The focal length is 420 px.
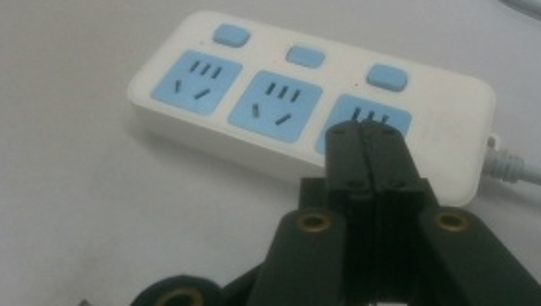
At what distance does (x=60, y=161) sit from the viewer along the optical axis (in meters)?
0.23

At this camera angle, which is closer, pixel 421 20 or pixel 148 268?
pixel 148 268

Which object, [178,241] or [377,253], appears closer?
[377,253]

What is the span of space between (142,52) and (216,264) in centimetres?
14.4

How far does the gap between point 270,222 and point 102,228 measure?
7.7 centimetres

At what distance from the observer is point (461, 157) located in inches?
6.44

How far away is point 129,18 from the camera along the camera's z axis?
0.28m

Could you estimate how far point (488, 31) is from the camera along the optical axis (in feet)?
0.78

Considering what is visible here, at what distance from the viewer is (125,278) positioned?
0.19 m

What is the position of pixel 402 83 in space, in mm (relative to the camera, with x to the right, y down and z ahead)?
(61, -32, 185)

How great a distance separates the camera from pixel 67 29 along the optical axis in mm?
280

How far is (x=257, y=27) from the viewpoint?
0.721 ft

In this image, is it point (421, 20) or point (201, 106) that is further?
point (421, 20)

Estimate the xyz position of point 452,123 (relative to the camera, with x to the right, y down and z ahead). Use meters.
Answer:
(0.079, -0.013, 0.172)

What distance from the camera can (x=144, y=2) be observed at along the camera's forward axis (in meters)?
0.29

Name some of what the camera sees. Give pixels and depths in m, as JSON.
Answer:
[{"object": "power strip", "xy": [301, 94], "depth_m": 0.191}]

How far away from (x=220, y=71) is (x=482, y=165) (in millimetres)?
129
